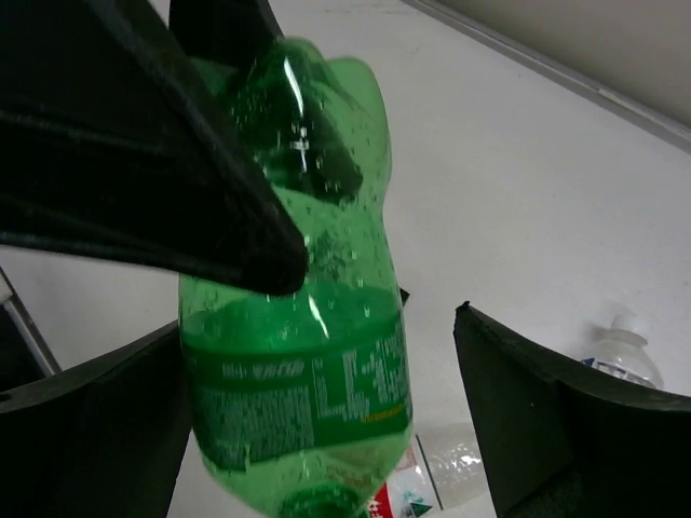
(1) How far does the green bottle sit to either side of the jaws? Measure in m. Number only. Positive means right.
Solution: -0.006
